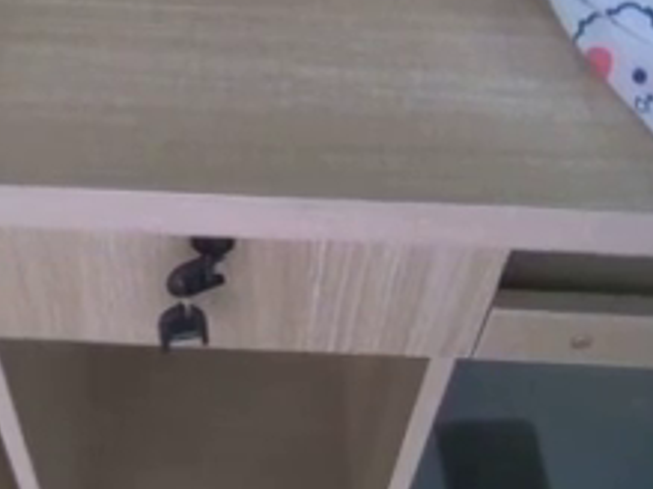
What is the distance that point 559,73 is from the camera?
489 mm

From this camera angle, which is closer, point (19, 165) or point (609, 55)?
point (19, 165)

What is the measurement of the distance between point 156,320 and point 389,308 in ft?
0.400

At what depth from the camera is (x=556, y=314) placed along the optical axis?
0.523m

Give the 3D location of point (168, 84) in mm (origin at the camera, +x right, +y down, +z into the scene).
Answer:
(-76, -76, 458)

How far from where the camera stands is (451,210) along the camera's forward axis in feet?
1.417

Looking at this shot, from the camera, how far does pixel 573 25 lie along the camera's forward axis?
0.484 meters

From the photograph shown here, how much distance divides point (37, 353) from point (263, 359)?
36.6cm

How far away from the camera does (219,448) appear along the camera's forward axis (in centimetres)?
95.5

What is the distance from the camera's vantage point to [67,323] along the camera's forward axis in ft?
1.682

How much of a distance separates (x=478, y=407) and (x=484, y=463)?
6.7 cm

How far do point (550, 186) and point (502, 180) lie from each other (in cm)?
2.1

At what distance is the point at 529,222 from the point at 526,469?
28.75 inches

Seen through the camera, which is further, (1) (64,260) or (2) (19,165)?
(1) (64,260)

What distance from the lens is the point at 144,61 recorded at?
1.530 feet

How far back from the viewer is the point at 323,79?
471 mm

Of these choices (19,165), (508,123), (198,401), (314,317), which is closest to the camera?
(19,165)

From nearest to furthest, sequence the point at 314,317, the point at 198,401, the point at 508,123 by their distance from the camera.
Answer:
the point at 508,123, the point at 314,317, the point at 198,401

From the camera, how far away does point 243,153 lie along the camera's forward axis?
43.6 centimetres

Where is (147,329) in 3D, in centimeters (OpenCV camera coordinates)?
(-9.6, 4.6, 51.7)

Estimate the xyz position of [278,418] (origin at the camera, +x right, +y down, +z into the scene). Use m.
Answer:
(-0.049, 0.175, 0.981)

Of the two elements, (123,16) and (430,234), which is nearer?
(430,234)

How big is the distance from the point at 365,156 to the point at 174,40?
0.384 feet
